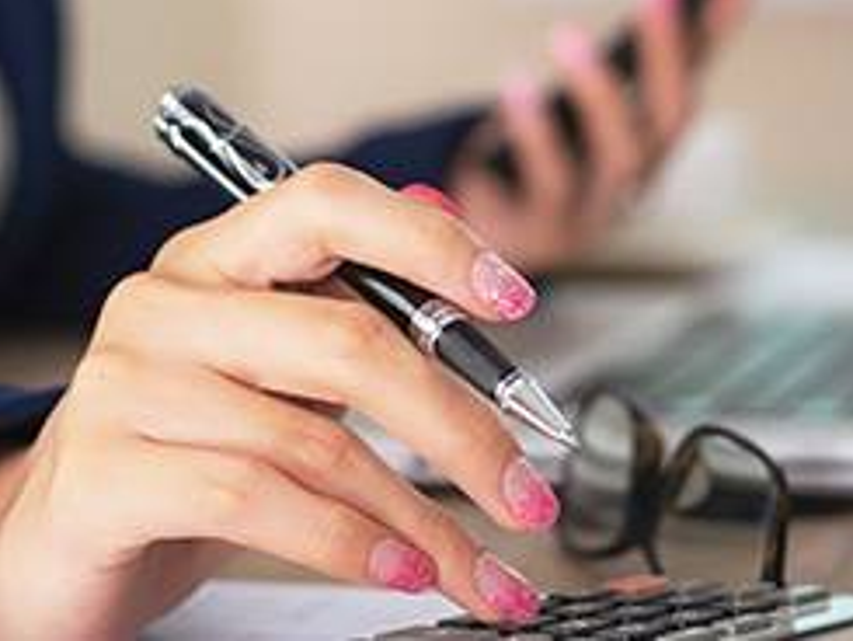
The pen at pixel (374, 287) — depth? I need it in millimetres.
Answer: Roughly 933 mm.
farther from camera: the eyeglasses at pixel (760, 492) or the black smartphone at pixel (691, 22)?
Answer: The black smartphone, I'd say.
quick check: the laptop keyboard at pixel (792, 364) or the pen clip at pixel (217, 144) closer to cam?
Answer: the pen clip
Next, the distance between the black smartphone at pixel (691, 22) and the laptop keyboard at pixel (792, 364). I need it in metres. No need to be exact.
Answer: Looks like 0.22 m.
